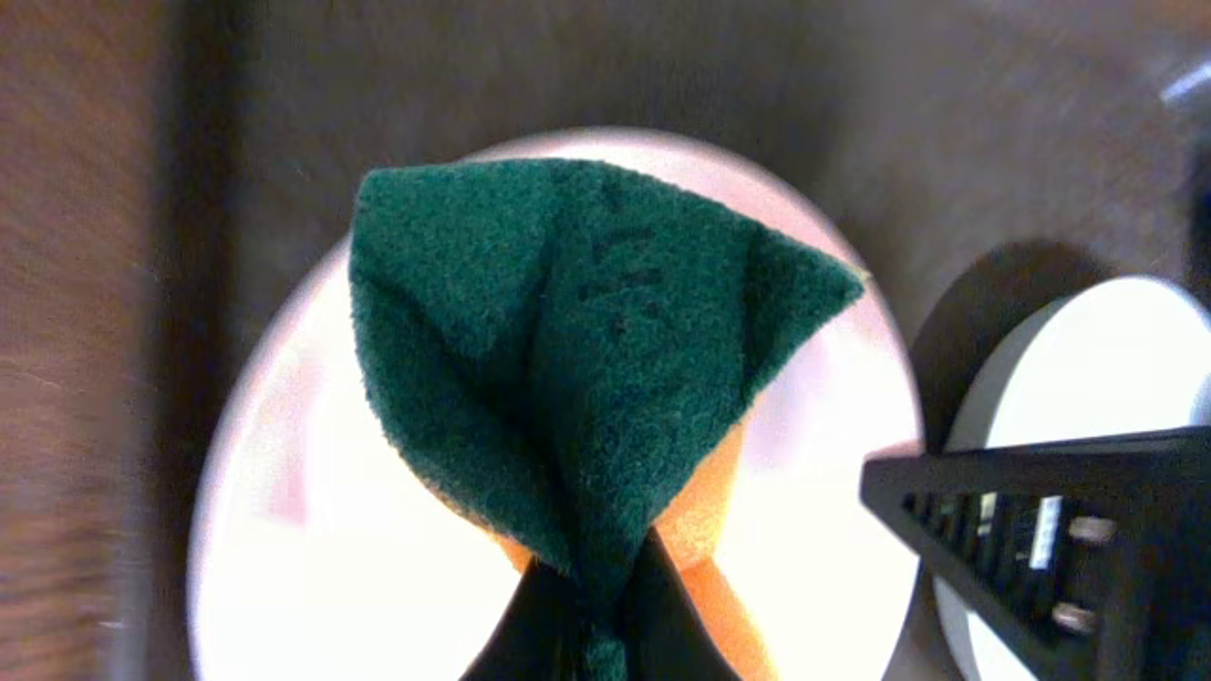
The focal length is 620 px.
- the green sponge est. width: 6.4 cm
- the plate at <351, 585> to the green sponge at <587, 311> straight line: 9.7 cm
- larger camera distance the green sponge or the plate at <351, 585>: The plate
